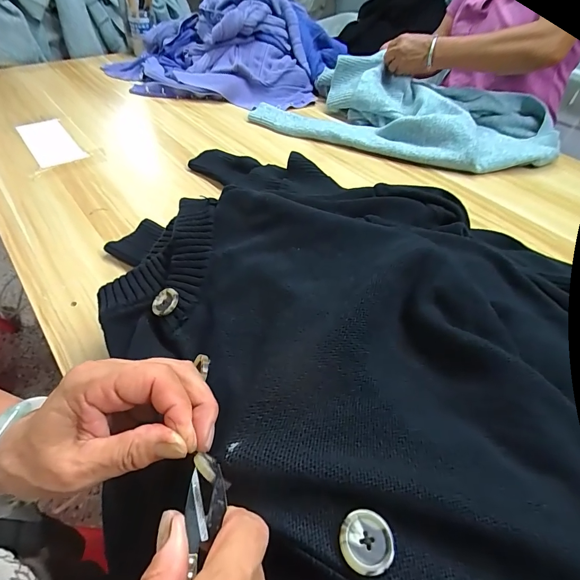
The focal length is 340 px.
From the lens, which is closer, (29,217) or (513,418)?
(513,418)

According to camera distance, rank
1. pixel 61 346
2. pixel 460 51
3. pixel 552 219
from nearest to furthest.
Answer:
pixel 61 346, pixel 552 219, pixel 460 51

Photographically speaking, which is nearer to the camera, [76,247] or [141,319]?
[141,319]

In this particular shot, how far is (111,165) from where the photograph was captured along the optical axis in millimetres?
637

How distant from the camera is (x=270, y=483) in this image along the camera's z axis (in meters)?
0.186

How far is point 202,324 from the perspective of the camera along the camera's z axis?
11.33 inches

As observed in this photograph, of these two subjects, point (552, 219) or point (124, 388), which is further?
point (552, 219)

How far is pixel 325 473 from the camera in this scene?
18.2 centimetres

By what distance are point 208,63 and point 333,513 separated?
988 mm

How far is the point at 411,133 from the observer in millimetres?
704

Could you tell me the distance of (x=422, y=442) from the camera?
0.664 ft

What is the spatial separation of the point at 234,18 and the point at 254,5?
0.072m

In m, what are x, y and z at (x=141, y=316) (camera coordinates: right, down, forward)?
(-0.138, 0.025, 0.315)

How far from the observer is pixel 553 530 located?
0.559ft

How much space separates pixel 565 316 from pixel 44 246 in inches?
24.36

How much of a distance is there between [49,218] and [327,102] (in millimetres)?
674

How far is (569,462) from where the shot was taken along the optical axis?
210 millimetres

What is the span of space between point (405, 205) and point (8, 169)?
655mm

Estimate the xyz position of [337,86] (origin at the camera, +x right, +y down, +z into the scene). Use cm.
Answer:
(11.8, -50.9, 84.9)

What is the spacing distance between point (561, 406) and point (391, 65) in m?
0.847

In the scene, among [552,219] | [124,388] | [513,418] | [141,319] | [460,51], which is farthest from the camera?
[460,51]

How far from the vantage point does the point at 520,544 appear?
6.49 inches

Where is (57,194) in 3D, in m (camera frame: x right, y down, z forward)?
(-0.375, -0.153, 0.548)
